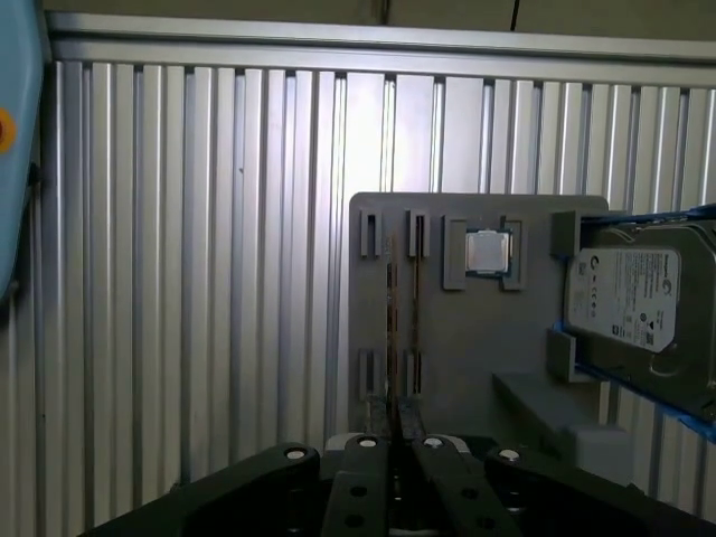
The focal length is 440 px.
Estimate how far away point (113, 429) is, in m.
0.360
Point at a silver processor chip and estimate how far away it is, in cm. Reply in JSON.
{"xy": [488, 252], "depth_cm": 33.9}
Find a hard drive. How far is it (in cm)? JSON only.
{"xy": [640, 293], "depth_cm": 25.9}
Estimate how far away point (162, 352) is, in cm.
35.8
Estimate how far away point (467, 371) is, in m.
0.353
